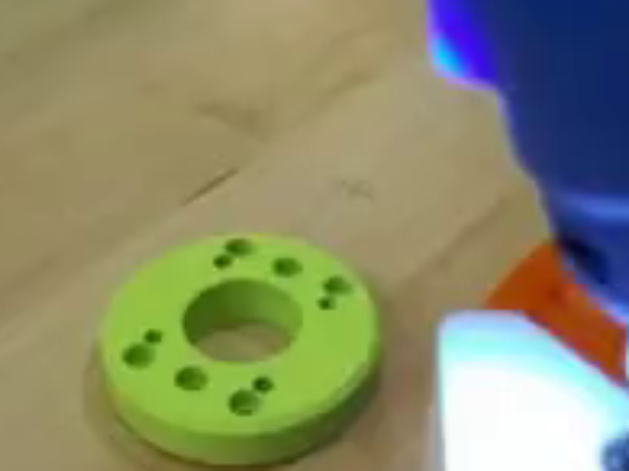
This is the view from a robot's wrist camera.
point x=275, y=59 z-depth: 0.54 m
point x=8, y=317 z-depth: 0.41 m
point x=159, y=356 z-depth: 0.37 m
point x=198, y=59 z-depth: 0.54 m
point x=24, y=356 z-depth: 0.40 m
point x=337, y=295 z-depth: 0.40 m
